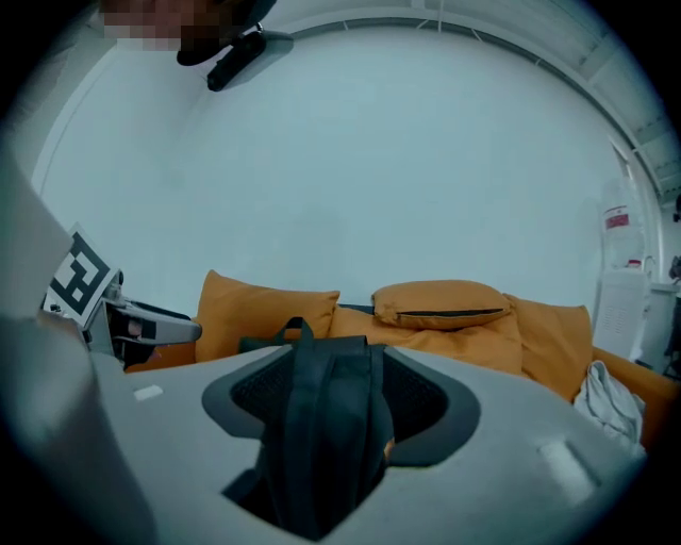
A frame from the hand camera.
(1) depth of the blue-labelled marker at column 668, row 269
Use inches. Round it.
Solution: There isn't a blue-labelled marker in this view.
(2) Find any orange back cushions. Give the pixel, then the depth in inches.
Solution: column 267, row 310, 15 in
